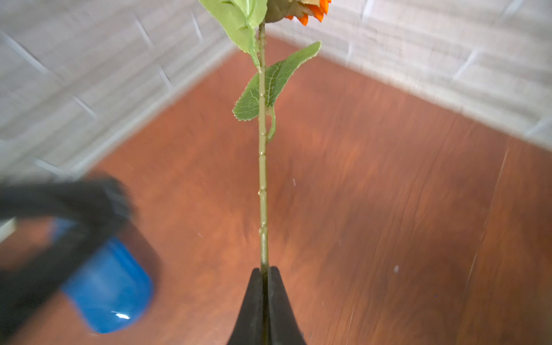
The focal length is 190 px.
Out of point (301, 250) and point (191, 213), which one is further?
point (191, 213)

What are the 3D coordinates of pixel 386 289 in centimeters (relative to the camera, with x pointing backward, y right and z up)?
(-22.3, 14.1, -13.1)

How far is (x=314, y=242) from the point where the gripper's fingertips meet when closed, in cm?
17.5

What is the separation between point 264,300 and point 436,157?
0.351 metres

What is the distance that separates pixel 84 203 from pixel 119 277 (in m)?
0.216

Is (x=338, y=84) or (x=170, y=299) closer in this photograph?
(x=170, y=299)

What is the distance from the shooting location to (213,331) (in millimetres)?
217

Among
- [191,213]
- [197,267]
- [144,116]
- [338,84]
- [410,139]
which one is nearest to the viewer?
[197,267]

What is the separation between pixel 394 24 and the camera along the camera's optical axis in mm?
331

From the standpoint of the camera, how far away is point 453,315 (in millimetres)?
210

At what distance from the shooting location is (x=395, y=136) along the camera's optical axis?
12.52 inches

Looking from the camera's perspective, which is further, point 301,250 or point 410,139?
point 410,139

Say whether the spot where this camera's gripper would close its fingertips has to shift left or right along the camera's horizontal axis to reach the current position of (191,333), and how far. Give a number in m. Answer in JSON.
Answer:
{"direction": "left", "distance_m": 0.081}

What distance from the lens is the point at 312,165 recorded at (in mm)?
303

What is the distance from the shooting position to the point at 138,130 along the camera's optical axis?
363mm

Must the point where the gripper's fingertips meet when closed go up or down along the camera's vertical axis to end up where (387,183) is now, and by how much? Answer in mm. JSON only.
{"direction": "up", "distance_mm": 29}

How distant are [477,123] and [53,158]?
73.7 centimetres

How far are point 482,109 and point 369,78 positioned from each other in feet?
0.611

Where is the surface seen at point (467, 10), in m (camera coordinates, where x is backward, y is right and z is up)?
(-0.272, 0.284, 0.206)

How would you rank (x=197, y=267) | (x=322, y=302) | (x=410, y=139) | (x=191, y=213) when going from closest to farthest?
(x=322, y=302) → (x=197, y=267) → (x=191, y=213) → (x=410, y=139)

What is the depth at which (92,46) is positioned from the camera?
12.50 inches

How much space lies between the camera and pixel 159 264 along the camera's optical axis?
0.252 m

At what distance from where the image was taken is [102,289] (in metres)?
0.210

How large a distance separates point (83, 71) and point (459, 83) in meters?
0.633

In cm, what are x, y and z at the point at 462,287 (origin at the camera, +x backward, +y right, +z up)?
(-22.1, 22.5, -12.7)

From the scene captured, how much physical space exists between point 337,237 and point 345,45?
0.366m

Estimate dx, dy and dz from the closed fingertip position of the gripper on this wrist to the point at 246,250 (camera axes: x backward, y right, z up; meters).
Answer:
(-0.158, -0.023, -0.050)
